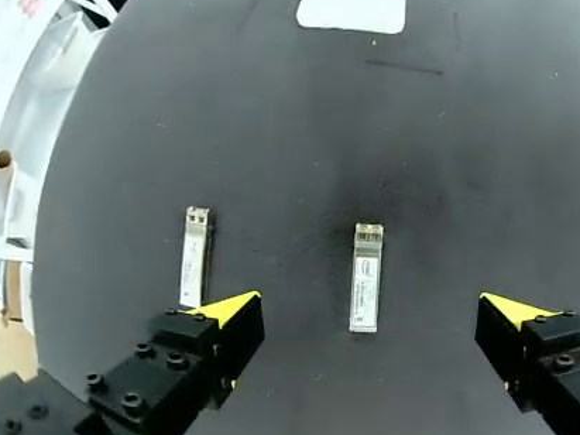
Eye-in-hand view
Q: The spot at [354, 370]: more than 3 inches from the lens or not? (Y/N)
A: Y.
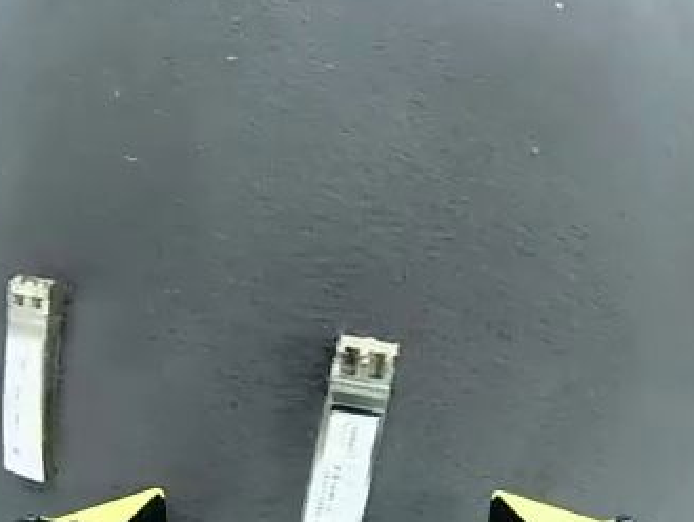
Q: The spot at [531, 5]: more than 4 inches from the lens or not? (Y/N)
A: Y.
